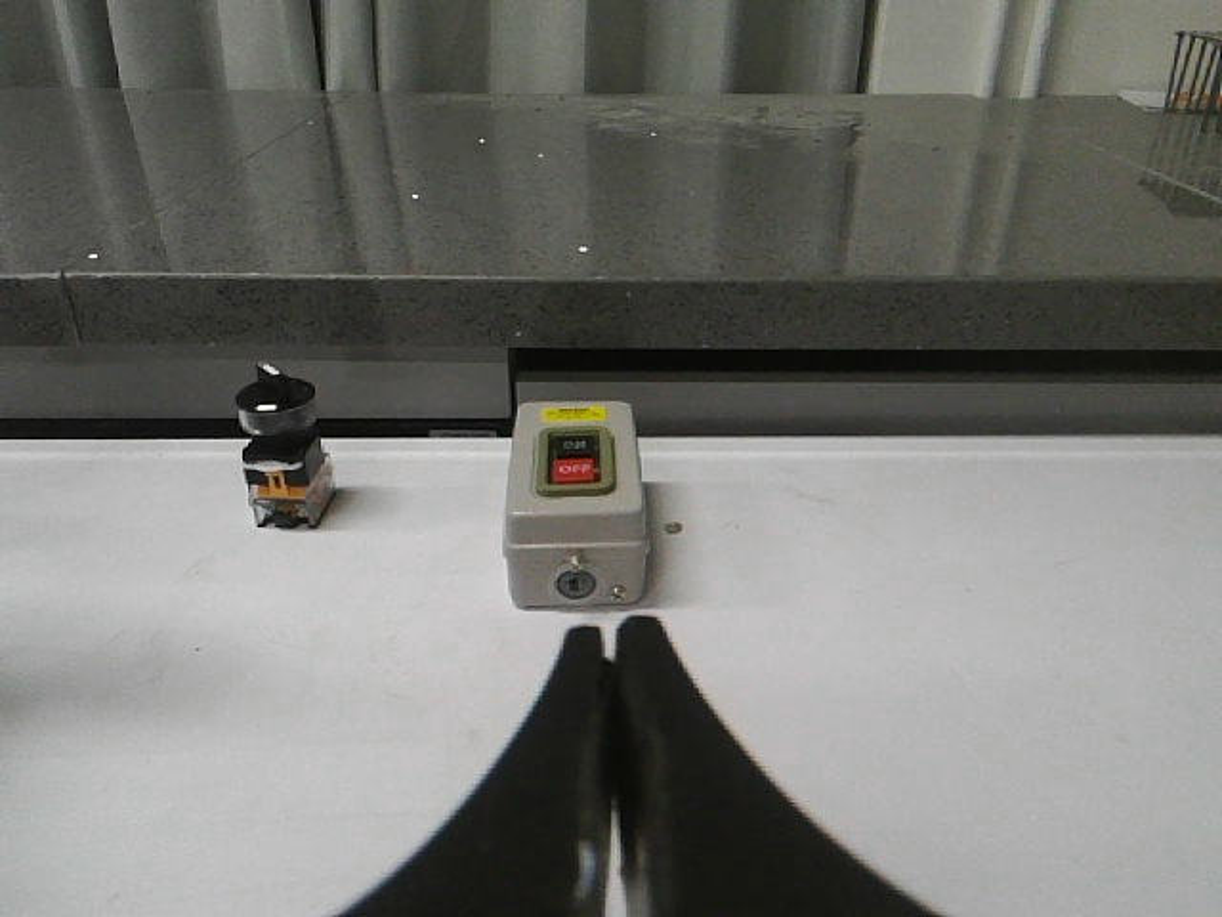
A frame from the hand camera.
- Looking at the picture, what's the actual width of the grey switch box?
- Around 57 mm across.
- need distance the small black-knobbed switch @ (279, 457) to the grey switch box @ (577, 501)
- The distance is about 144 mm.
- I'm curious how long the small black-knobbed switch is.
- 78 mm end to end.
